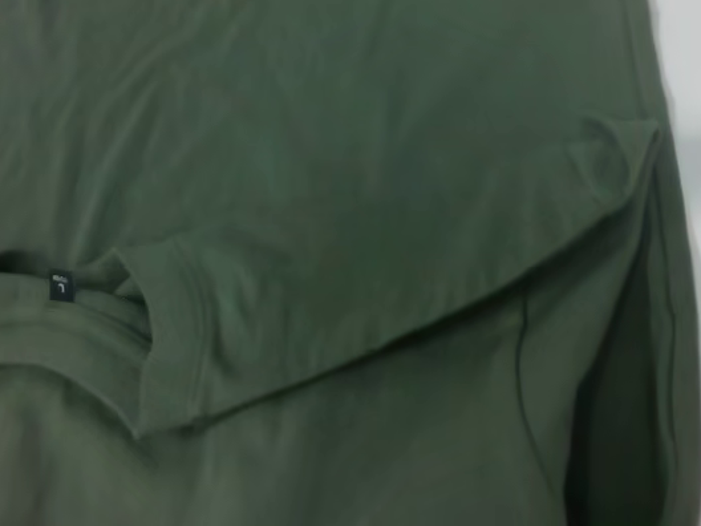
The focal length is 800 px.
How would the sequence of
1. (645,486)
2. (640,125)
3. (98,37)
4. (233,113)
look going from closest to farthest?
1. (645,486)
2. (640,125)
3. (233,113)
4. (98,37)

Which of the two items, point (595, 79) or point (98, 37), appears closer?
point (595, 79)

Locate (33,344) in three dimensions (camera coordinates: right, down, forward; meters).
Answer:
(-0.149, 0.038, 0.380)

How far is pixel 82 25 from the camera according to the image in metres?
0.529

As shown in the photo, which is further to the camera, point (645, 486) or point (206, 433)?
point (206, 433)

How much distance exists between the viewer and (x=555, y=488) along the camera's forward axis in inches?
9.97

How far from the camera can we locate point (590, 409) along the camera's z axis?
263mm

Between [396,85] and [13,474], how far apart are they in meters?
0.241

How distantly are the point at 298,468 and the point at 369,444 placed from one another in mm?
27

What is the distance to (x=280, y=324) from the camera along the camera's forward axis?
32.4cm

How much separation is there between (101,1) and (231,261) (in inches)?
10.92

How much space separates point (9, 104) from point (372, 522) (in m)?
0.382

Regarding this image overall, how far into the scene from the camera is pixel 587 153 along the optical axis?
306mm

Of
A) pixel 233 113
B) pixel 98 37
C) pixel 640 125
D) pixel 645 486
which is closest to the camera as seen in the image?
pixel 645 486

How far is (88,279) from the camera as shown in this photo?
390 millimetres

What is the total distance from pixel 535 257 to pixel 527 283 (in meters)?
0.010

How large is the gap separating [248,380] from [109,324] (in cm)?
9.2

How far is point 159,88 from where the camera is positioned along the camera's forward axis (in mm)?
455

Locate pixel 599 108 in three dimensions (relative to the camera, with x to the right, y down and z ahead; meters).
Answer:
(0.098, -0.061, 0.320)

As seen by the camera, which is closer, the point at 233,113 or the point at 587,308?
the point at 587,308

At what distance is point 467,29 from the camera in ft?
1.230

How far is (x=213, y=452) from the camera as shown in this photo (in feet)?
1.012

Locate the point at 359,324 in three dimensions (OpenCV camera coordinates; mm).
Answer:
(3, 24, 309)
